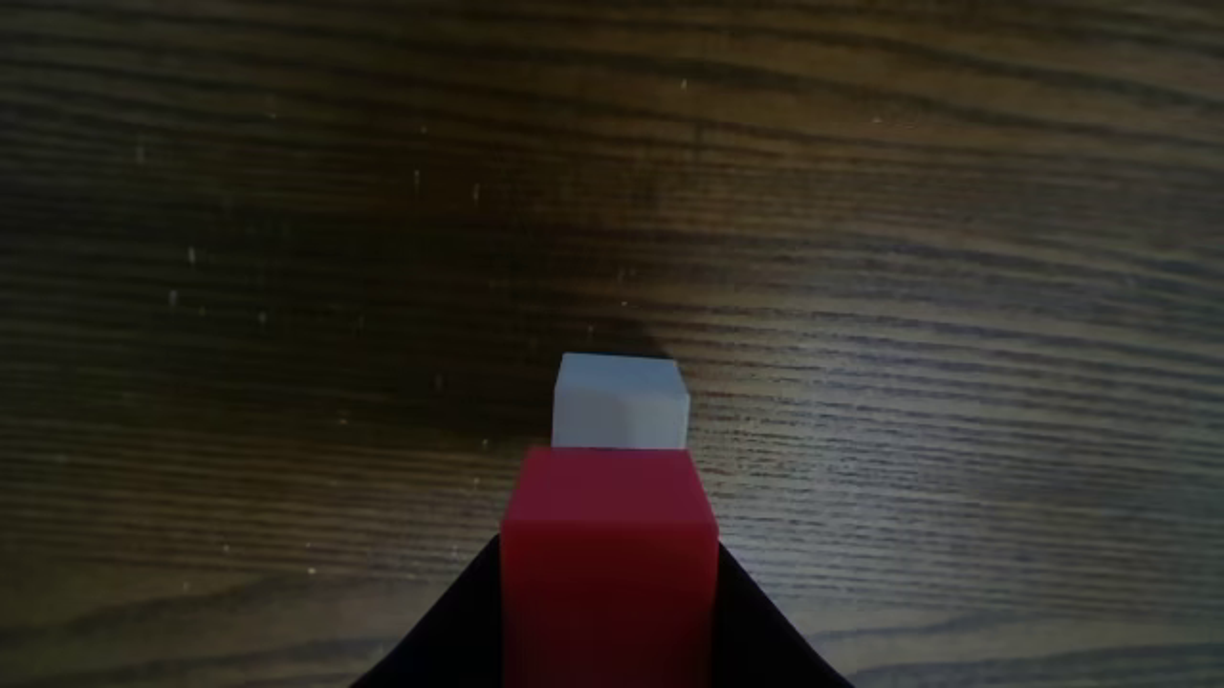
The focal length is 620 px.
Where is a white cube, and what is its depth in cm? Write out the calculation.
Position in the image: (622, 404)
Edge pixels: (553, 398), (689, 405)
Size in the image = √((689 - 553)² + (405 - 398)²) = 136 px
Actual size ≈ 2.6 cm
Distance from the camera = focal length · actual size / size in the image = 620 · 2.6 / 136 = 11.9 cm
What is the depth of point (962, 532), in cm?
15.1
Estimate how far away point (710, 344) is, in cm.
14.1
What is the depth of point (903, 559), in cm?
15.3
